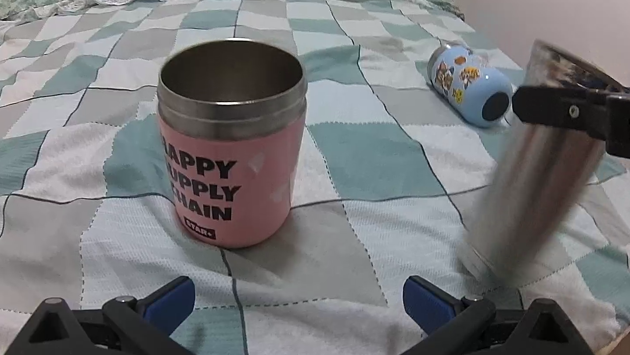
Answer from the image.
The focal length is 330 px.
<question>Does the pink cup at (231, 151) surpass 99 mm in width? True or false?</question>
<answer>False</answer>
<question>How far is the steel cup at (530, 185) to the checkered bedspread at (82, 151)? [millimetres] Reply in plain English.</question>
<answer>Just about 326 mm.</answer>
<question>What's the depth to the checkered bedspread at (82, 151)? [millimetres] Reply in plain English.</question>
<answer>That's 243 mm.</answer>
